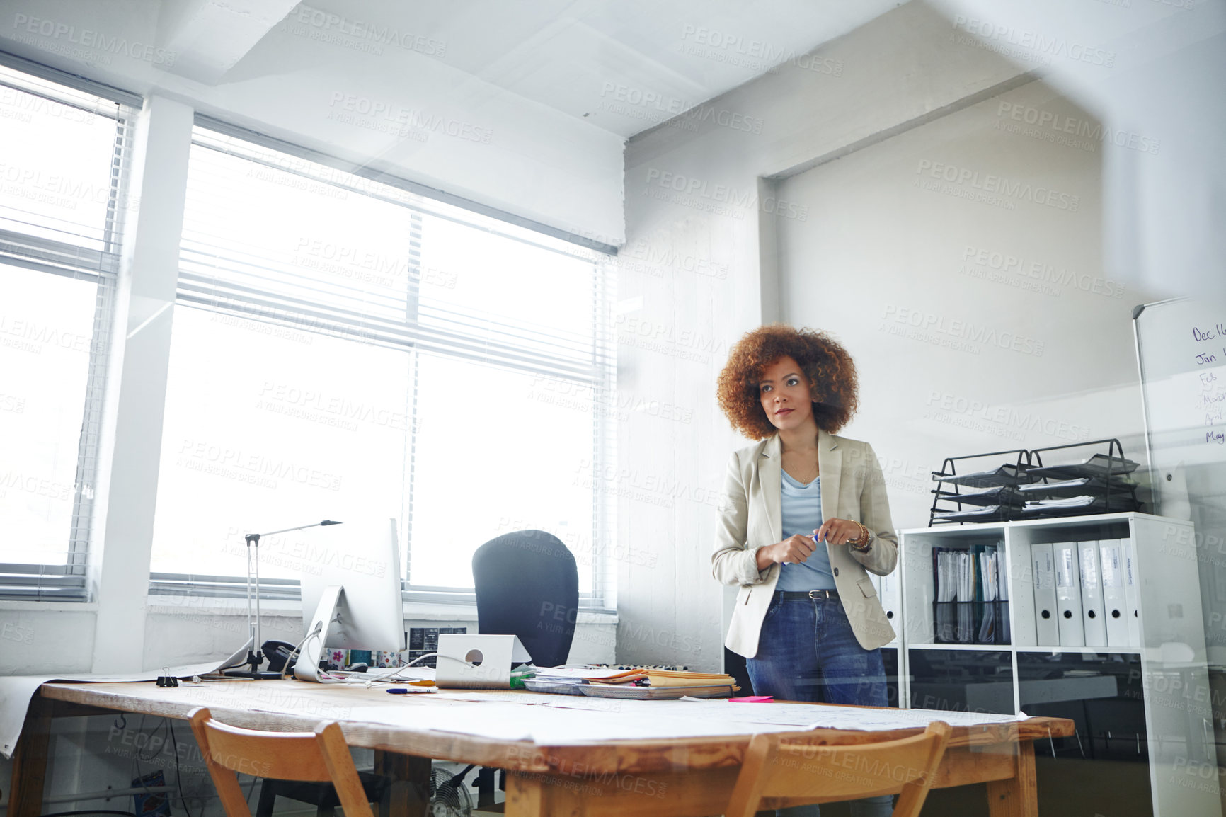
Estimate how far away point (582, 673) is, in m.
2.242
